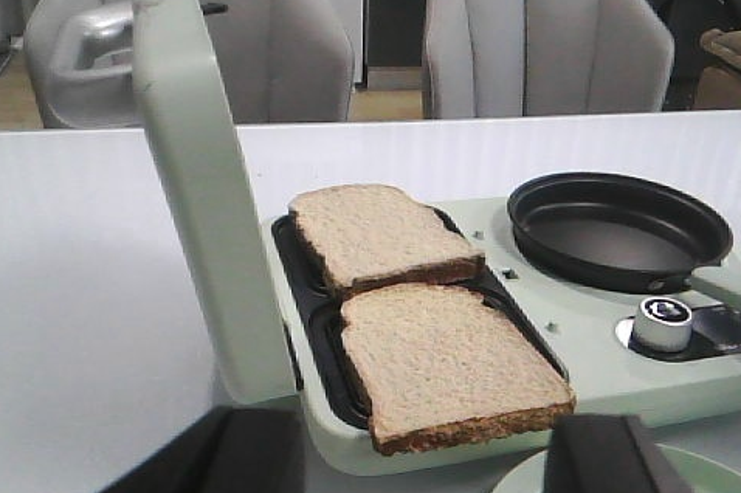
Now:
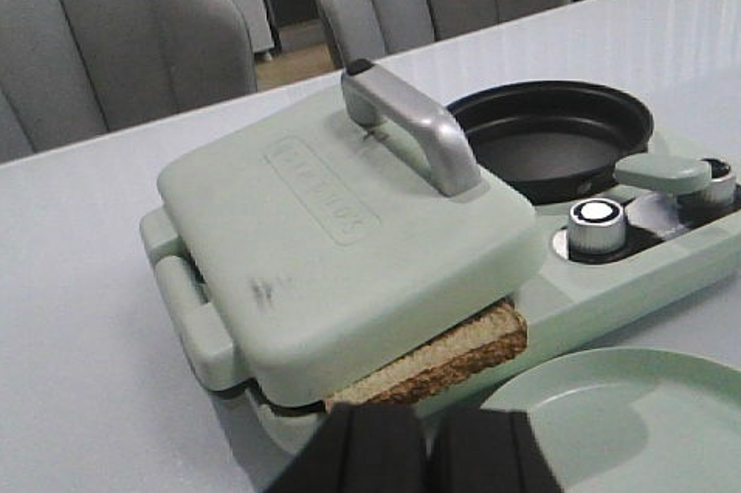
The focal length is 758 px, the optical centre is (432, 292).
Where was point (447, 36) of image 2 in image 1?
[538, 113]
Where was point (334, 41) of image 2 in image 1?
[429, 91]
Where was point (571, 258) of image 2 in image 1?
[632, 347]
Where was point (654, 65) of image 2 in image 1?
[735, 188]
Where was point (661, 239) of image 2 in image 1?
[722, 352]
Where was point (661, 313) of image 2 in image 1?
[702, 423]
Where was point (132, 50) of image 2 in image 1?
[242, 55]
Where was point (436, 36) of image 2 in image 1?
[524, 110]
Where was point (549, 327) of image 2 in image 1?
[599, 408]
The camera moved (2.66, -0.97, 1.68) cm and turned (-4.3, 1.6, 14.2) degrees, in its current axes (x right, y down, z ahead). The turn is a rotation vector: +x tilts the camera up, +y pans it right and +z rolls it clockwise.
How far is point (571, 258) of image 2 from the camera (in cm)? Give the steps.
Match in image 1: (632, 347)
Lens distortion: small
Without the rotation = (632, 347) rotated by (4.3, -1.6, -14.2) degrees = (610, 243)
Parallax in x = 610 − 571 = 39 px
Pixels from centre = 610 − 432 = 178 px
Depth = (focal length × move right − pixels from centre × move ahead) ÷ parallax = (758 × 2.66 − 178 × 1.68) ÷ 39 = (2016.28 − 299.04) ÷ 39 = 1717.24 ÷ 39 = 44.0 cm
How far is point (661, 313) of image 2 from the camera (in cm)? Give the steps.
Match in image 1: (702, 423)
Lens distortion: small
Without the rotation = (702, 423) rotated by (4.3, -1.6, -14.2) degrees = (693, 298)
Parallax in x = 693 − 661 = 32 px
Pixels from centre = 693 − 432 = 261 px
Depth = (focal length × move right − pixels from centre × move ahead) ÷ parallax = (758 × 2.66 − 261 × 1.68) ÷ 32 = (2016.28 − 438.48) ÷ 32 = 1577.8 ÷ 32 = 49.3 cm
